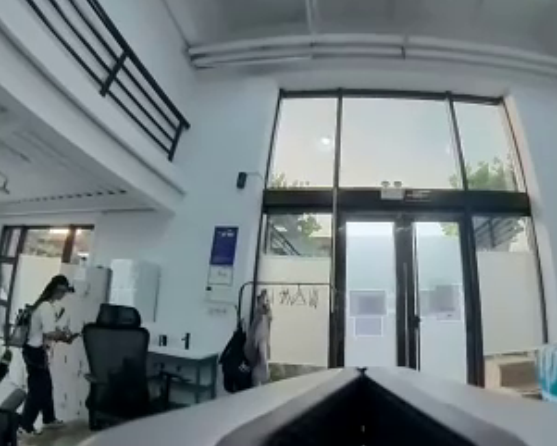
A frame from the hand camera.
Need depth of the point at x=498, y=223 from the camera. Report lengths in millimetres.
It's 2607mm away.
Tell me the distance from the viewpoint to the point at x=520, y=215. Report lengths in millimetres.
Maybe 2538mm.
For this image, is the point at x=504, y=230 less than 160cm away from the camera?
no
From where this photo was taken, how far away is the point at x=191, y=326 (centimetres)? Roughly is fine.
Depth: 291cm.
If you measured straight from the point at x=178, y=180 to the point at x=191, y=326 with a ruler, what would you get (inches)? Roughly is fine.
I'd say 64in.
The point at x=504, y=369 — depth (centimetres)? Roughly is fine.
Approximately 180cm.
